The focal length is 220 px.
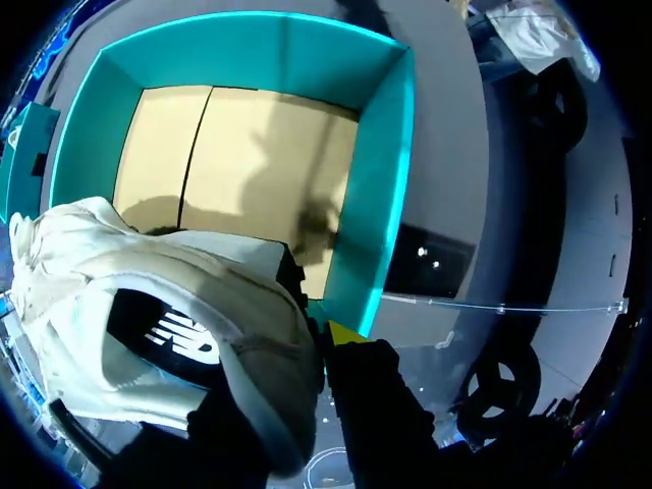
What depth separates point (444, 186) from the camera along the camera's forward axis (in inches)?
11.88

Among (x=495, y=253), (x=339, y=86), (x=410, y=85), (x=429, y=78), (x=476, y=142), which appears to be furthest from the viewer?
(x=495, y=253)

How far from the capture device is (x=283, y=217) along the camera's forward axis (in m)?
0.266

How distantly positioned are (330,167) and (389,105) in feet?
0.389

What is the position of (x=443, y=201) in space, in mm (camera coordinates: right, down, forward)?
(202, -70, 305)

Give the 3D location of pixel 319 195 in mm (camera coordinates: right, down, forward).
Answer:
(0, -62, 269)

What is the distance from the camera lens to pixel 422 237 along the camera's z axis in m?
0.308

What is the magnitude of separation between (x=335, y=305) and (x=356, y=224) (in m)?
0.089

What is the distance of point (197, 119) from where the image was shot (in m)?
0.225

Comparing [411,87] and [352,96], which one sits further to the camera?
[352,96]

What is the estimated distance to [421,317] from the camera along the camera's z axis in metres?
0.329

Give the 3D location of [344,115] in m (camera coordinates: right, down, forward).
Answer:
(0.035, -0.176, 0.257)

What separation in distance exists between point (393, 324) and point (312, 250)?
18.5 centimetres

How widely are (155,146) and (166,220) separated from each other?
11.4 centimetres

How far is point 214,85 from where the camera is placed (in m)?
0.215

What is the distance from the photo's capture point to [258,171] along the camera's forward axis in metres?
0.252

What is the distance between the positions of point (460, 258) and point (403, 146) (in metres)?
0.287

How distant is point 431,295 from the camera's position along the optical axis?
1.077 feet

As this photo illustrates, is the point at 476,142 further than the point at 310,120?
Yes

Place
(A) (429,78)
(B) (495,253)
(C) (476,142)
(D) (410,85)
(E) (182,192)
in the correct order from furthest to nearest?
1. (B) (495,253)
2. (C) (476,142)
3. (A) (429,78)
4. (E) (182,192)
5. (D) (410,85)

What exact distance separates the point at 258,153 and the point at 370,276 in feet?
0.661

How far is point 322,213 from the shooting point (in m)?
0.273

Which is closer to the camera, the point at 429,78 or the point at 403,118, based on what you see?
the point at 403,118
